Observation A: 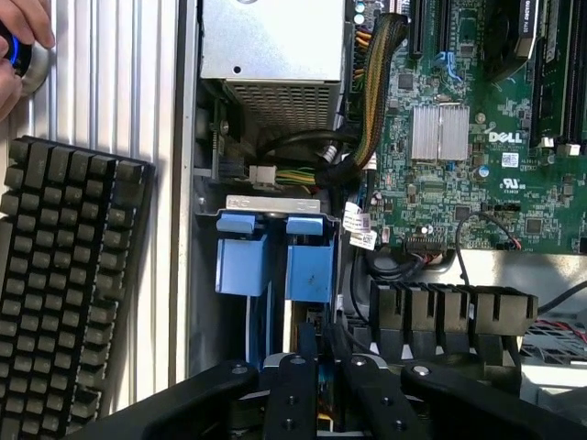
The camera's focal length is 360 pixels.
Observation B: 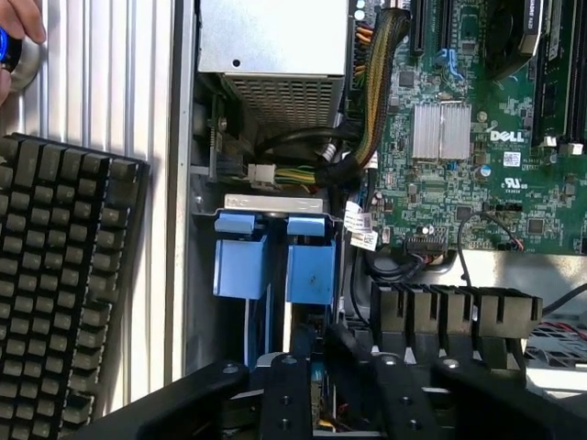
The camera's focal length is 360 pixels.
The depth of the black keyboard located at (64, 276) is 30.2 centimetres.
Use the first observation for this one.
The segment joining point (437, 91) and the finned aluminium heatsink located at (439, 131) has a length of 3.6 centimetres.
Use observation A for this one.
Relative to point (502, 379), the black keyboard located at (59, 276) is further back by 9.2 centimetres.
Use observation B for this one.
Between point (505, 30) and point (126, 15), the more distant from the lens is point (126, 15).
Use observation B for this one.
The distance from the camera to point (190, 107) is 15.2 centimetres.
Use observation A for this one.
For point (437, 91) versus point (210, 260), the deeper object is point (437, 91).
